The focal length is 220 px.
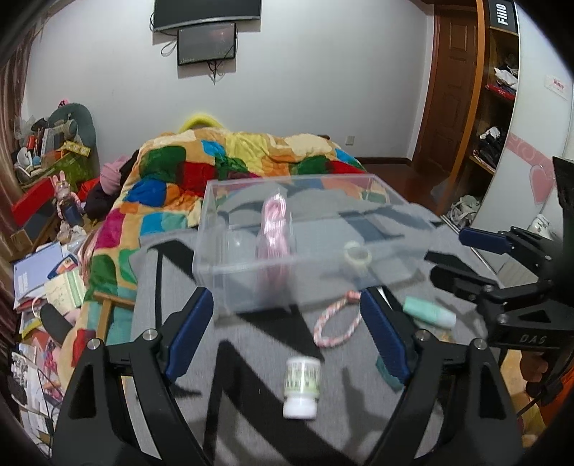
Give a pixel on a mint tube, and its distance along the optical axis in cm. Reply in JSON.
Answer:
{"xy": [428, 312], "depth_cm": 19.4}

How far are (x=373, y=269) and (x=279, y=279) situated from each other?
9.9cm

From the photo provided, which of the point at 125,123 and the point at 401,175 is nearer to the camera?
the point at 125,123

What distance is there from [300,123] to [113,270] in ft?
5.562

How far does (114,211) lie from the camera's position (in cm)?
45.9

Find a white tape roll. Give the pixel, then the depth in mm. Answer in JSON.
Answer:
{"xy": [356, 255], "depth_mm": 191}

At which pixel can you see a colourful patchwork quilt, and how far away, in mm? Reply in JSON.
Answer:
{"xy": [222, 168], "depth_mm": 706}

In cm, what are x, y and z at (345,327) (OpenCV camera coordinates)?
(5.7, 9.5, 19.9)

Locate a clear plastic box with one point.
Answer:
(229, 265)

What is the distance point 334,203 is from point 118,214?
1.732 feet

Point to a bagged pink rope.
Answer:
(274, 229)

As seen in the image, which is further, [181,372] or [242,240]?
[242,240]

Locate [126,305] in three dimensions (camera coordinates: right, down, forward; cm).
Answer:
(-29.4, 13.5, 30.6)

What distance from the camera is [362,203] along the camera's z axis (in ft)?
1.158

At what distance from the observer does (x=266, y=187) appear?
0.969 ft

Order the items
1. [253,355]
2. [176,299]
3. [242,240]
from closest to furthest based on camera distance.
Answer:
[253,355], [176,299], [242,240]

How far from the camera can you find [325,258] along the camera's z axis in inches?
7.16

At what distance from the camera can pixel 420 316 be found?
19.6 centimetres

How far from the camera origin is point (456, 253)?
0.284 m

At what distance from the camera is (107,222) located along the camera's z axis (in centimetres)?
43.7

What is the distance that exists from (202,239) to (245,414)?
15.6cm

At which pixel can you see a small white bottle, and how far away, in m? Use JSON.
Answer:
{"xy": [301, 381], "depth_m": 0.133}

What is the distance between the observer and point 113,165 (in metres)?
0.682
